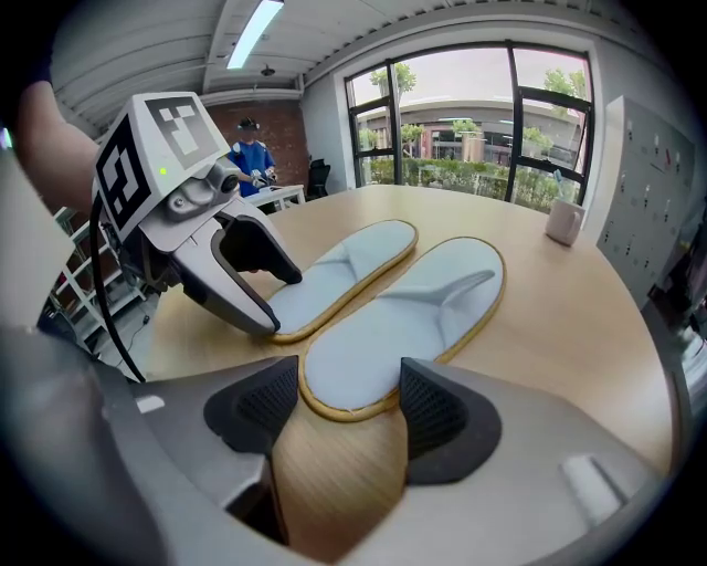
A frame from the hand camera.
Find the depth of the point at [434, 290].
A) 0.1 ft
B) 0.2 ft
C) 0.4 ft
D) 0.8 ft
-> C
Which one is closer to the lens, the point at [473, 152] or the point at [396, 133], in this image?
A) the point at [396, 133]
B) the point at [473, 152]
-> B
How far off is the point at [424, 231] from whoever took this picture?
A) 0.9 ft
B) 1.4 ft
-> A
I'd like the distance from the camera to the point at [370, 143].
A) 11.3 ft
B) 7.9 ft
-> B
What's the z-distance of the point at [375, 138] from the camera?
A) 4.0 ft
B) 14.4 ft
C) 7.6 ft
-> C
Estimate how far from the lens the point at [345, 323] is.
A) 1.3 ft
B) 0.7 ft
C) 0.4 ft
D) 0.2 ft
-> C
